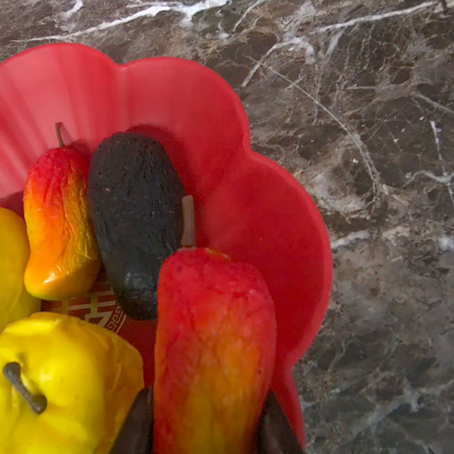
If this shot were printed on clear film and looked at from the front, would the slim red-to-orange plastic fruit near <216, 310> appear on the right or left of the black fruit near <136, 192>? right
To pass between the slim red-to-orange plastic fruit near <216, 310> and the black fruit near <136, 192> without going around either, which side of the black fruit near <136, 192> should the fingers skim past, left or right? right
Scrolling through this picture from its upper end, which of the slim red-to-orange plastic fruit near <216, 310> or the black fruit near <136, 192> do you come across first? the black fruit
In a depth map coloured red for near and blue for far, would the black fruit near <136, 192> be redder than the slim red-to-orange plastic fruit near <216, 310>? no
